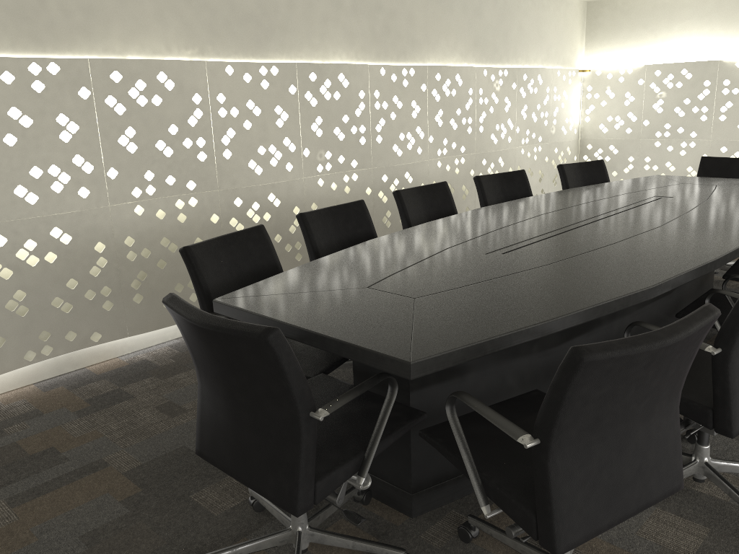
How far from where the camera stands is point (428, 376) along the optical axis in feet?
5.88

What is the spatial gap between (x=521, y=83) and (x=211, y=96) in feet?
9.92

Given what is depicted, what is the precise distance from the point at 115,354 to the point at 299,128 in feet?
5.29

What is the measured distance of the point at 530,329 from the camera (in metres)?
1.51

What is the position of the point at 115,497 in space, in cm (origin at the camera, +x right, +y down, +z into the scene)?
(-81, 70, 203)

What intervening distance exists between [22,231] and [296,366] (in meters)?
1.95

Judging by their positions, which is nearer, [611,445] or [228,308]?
[611,445]

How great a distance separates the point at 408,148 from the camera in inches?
179

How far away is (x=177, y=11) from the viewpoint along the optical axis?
3137 millimetres

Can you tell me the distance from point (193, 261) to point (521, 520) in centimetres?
126

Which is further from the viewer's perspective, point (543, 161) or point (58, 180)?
point (543, 161)

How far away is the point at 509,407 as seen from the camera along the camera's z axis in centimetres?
169

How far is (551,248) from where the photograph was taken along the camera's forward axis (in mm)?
2267

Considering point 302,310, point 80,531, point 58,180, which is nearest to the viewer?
point 302,310

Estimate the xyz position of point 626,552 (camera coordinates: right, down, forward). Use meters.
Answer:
(0.68, 0.73, 1.70)

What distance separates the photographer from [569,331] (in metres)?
2.11

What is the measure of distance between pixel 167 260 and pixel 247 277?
114 cm

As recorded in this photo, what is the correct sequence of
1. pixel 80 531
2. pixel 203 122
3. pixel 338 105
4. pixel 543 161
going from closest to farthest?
1. pixel 80 531
2. pixel 203 122
3. pixel 338 105
4. pixel 543 161

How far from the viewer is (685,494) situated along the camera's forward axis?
6.35 ft

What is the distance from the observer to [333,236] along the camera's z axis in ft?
8.91

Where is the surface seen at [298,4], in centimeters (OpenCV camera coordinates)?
(-41, -156, 365)

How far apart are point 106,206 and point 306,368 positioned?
5.06ft

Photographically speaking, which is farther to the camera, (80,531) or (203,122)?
(203,122)
